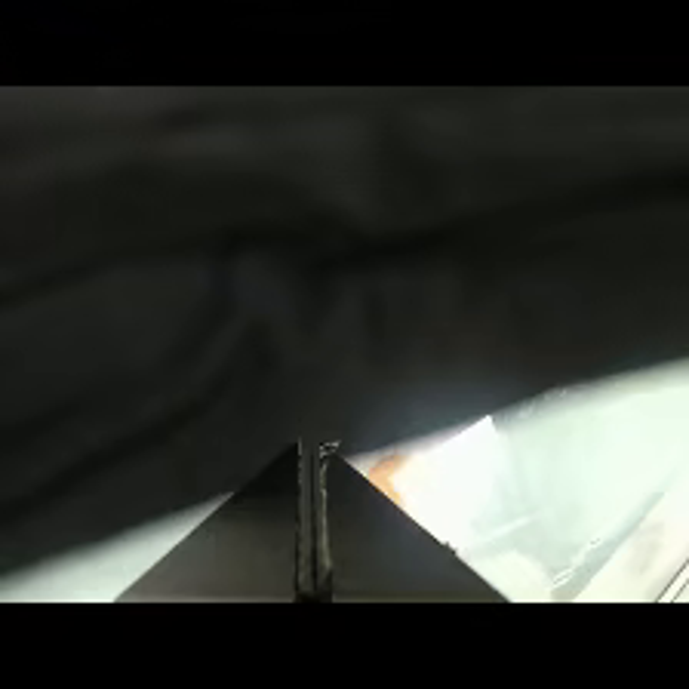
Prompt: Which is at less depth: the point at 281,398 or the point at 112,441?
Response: point at 112,441

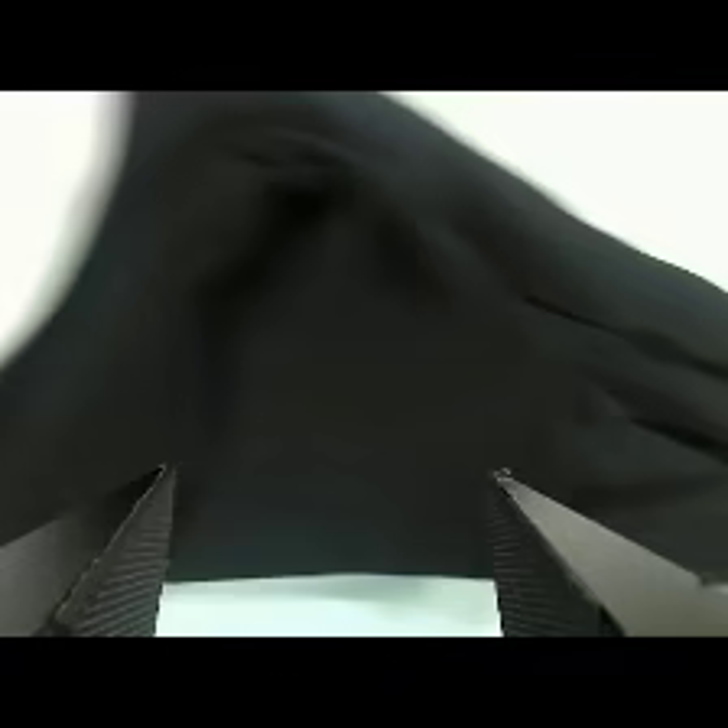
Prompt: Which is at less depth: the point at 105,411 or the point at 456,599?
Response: point at 105,411

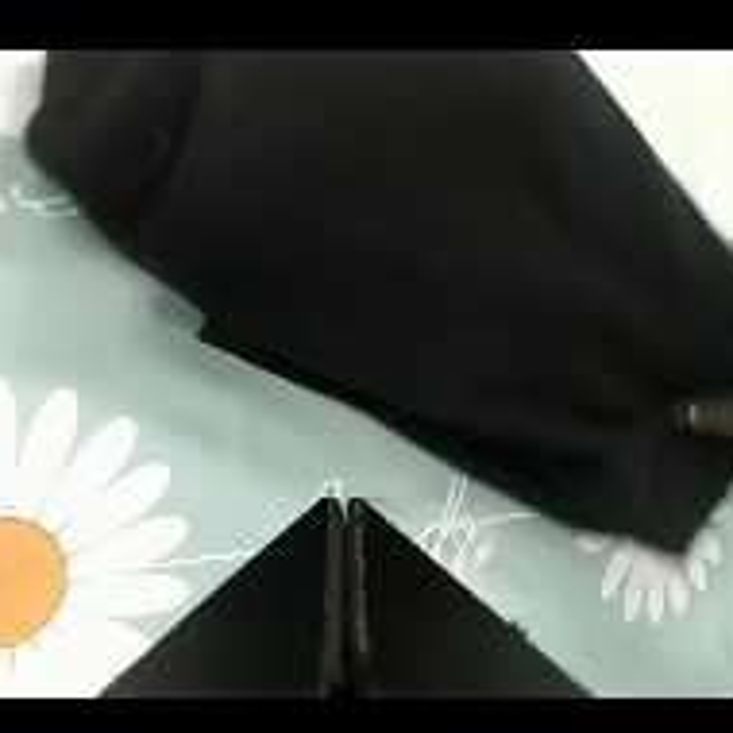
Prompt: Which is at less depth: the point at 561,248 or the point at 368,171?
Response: point at 368,171

